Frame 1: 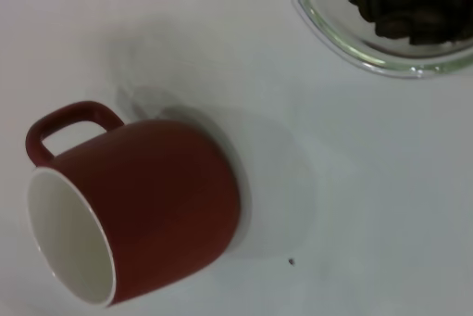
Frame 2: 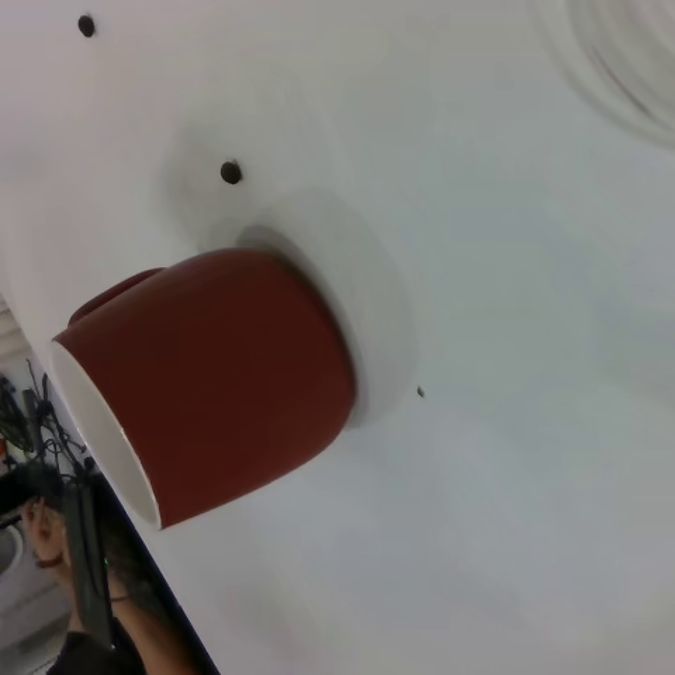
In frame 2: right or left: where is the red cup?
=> left
